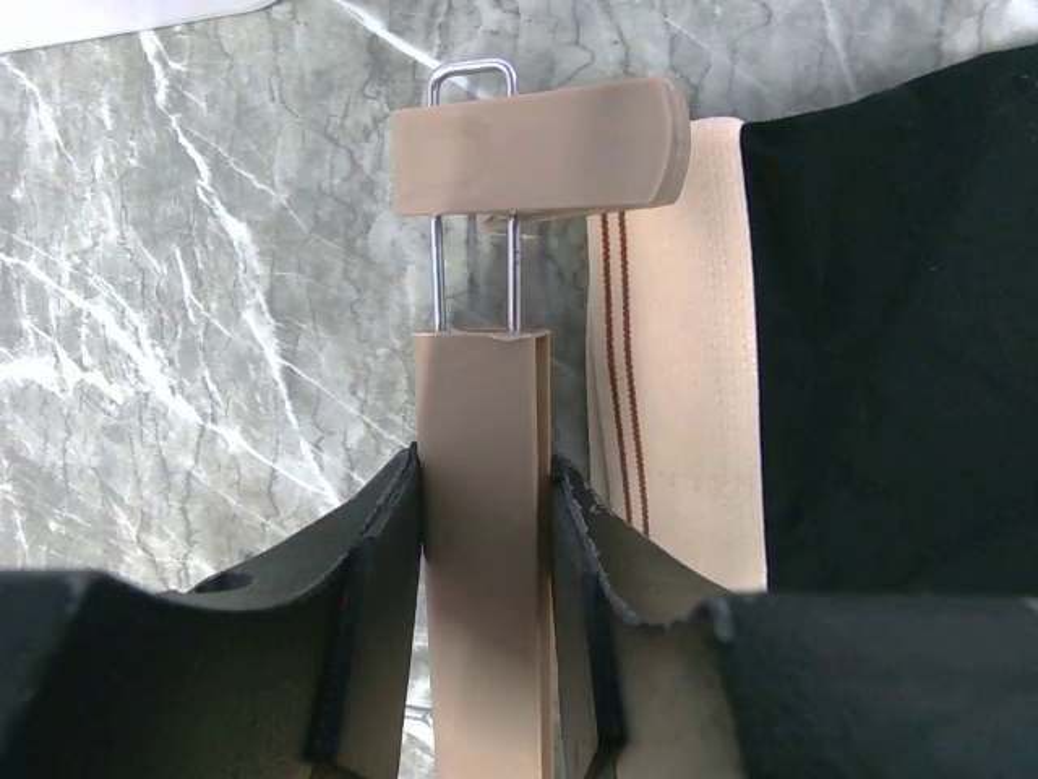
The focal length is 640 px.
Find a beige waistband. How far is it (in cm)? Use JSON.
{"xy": [672, 325], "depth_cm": 13.7}
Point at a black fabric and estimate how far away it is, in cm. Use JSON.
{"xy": [896, 198], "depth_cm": 12.6}
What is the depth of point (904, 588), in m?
0.140
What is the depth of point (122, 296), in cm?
16.5
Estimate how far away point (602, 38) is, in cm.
13.8
